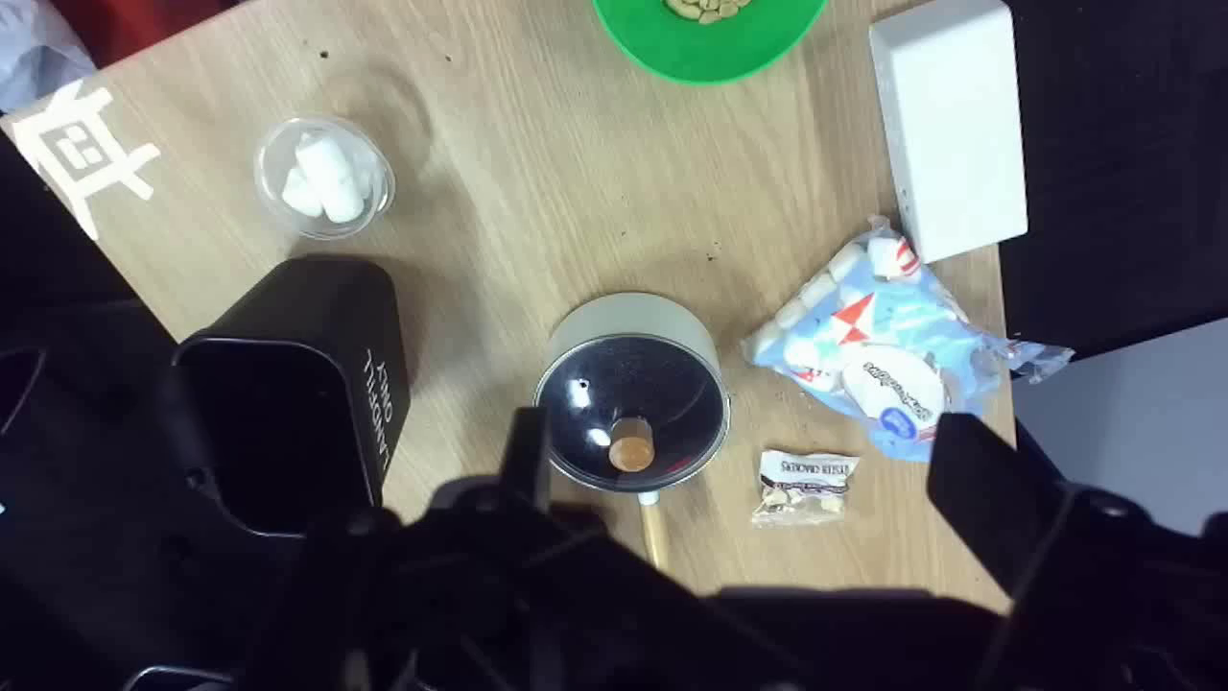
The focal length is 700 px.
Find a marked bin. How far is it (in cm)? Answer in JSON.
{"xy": [336, 306], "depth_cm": 52.7}
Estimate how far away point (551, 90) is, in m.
0.545
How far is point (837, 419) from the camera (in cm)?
70.9
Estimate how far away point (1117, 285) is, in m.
1.519
